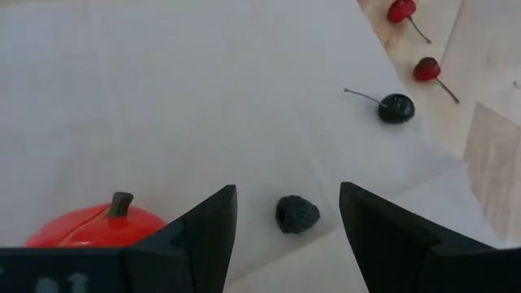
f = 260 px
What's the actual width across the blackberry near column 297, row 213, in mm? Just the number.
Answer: 29
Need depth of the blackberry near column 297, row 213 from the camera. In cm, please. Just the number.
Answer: 16.2
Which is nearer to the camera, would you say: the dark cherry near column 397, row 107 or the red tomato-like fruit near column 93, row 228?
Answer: red tomato-like fruit
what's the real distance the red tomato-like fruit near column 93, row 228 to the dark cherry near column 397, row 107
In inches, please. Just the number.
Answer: 8.2
